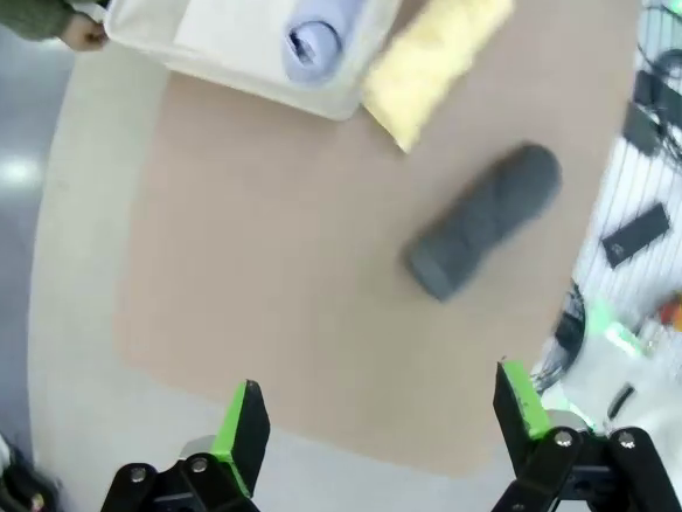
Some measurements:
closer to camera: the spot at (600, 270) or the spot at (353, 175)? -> The spot at (353, 175)
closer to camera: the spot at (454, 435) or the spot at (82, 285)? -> The spot at (454, 435)
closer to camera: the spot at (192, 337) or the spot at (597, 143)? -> The spot at (597, 143)
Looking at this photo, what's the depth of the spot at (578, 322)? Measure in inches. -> 24.4 inches
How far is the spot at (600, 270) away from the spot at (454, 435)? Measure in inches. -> 14.6 inches
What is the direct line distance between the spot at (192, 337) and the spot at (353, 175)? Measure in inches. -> 12.3 inches
